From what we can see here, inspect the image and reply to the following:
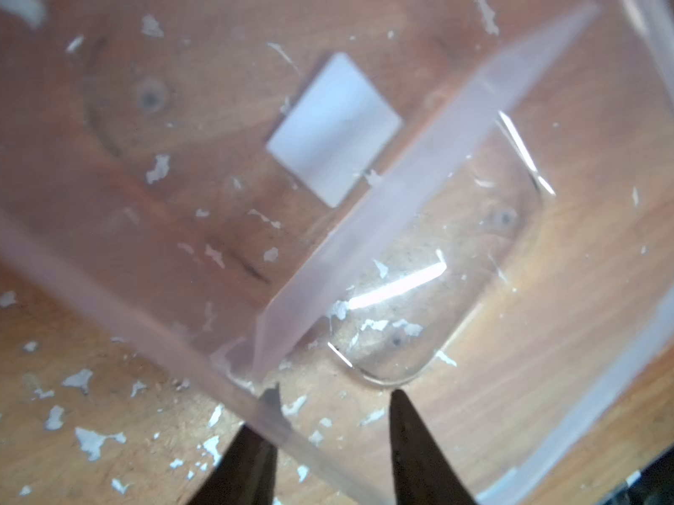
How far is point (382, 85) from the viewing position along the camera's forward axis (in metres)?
0.119

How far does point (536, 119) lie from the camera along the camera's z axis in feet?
0.469

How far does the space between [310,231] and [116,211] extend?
70 millimetres

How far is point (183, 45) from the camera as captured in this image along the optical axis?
97mm

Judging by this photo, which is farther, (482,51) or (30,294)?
(482,51)

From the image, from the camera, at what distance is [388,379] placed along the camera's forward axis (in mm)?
140

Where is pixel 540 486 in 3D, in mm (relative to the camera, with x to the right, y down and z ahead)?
(125, 135, 180)

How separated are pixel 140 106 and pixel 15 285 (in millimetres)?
71

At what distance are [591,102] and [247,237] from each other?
18.8cm

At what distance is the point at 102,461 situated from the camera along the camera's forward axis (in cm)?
10.9

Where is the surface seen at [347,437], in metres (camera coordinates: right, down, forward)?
(0.005, 0.082, 0.137)

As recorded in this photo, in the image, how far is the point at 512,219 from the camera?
147 millimetres

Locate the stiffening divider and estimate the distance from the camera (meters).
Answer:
[380, 210], 0.126 meters

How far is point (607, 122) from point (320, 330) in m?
0.186

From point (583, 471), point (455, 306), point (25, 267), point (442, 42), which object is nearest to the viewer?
point (25, 267)

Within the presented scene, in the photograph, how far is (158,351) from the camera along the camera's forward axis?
10.9cm

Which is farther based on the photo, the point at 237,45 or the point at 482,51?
the point at 482,51

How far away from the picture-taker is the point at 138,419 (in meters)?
0.110
